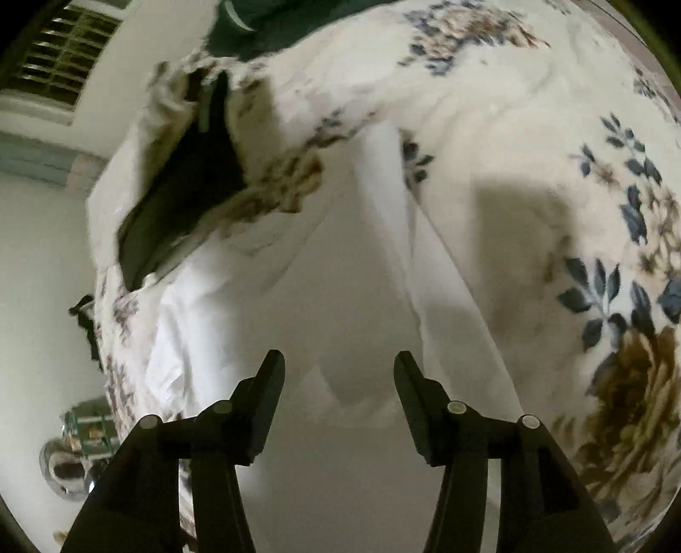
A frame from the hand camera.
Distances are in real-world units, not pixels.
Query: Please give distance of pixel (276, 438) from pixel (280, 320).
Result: Just about 0.139 m.
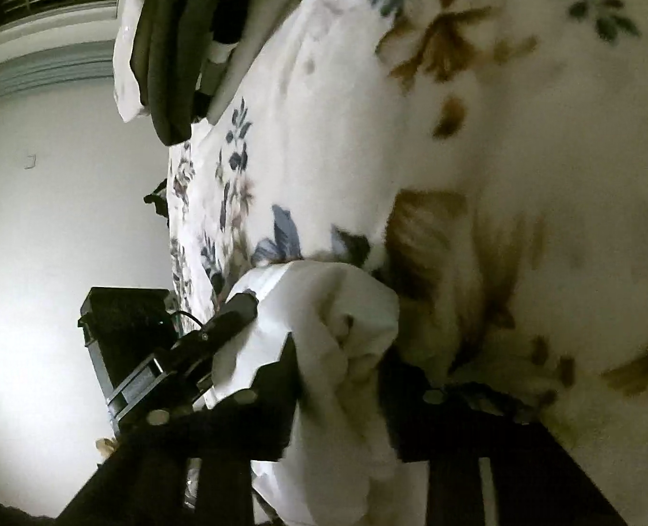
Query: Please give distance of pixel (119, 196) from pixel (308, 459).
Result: Just about 2.112 m.
